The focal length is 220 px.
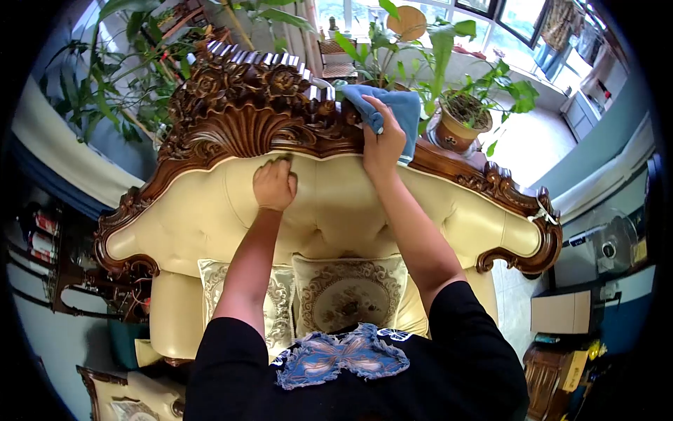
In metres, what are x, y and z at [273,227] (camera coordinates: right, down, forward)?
(-0.124, 0.038, 0.439)

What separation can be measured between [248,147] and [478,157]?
847 millimetres

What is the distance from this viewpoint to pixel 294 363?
0.228 metres

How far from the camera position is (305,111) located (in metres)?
0.363

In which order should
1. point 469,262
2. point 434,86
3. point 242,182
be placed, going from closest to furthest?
point 434,86
point 242,182
point 469,262

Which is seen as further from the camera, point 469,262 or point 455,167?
point 469,262

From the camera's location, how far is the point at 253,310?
287 mm

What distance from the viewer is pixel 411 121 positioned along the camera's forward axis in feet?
1.294

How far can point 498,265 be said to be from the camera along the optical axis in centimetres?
128.5

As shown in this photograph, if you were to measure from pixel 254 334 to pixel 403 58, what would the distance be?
31.50 inches

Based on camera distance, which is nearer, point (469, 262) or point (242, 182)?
point (242, 182)

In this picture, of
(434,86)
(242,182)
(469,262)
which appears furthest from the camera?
(469,262)

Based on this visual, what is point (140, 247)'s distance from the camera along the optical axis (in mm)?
744

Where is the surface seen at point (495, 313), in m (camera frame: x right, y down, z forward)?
(0.637, 0.411, 0.586)

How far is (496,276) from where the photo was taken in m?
1.256

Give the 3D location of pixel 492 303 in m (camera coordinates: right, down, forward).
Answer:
(0.616, 0.366, 0.596)

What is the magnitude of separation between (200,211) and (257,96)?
413mm

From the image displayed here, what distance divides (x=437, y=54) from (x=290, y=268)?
2.709 feet

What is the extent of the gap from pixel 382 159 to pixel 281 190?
0.722ft

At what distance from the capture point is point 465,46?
1.442 meters

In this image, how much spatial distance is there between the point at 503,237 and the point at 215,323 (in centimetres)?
76.6

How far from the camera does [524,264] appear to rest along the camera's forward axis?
0.485 metres
